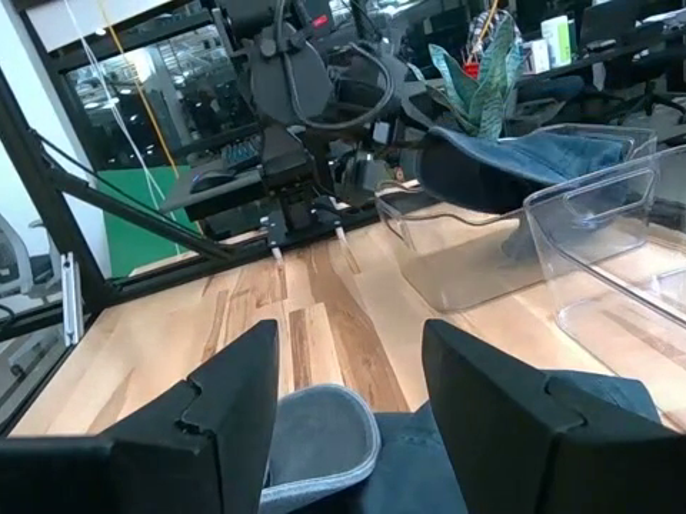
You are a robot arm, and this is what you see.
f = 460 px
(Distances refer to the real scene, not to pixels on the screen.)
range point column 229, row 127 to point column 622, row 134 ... 3301mm.
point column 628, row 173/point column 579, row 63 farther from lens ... Point column 579, row 63.
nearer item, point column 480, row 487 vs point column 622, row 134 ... Point column 480, row 487.
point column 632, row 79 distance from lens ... 3599mm.
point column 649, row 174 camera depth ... 398mm.
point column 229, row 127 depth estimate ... 3436mm.
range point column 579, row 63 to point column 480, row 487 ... 2793mm.
